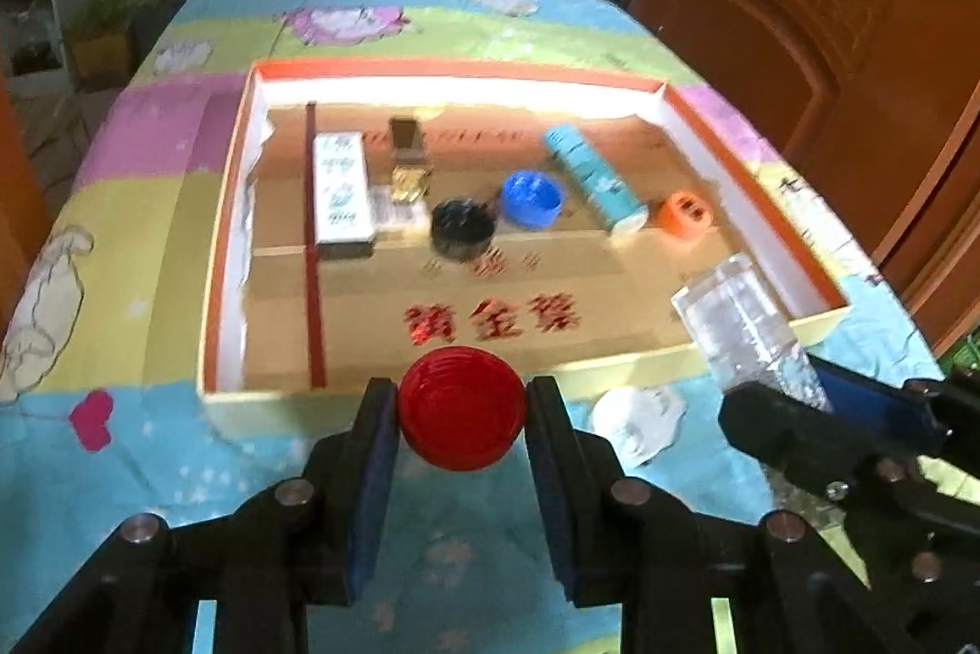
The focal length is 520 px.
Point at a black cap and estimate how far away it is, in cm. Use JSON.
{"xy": [463, 226], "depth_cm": 23.7}
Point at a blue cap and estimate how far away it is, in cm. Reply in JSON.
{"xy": [532, 198], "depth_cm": 26.1}
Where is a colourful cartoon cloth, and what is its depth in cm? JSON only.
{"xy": [149, 175], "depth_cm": 24.9}
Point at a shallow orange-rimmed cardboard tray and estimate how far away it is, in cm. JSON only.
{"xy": [372, 322], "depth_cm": 21.0}
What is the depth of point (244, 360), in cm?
18.7
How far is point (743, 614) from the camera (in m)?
0.059
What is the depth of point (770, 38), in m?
0.676
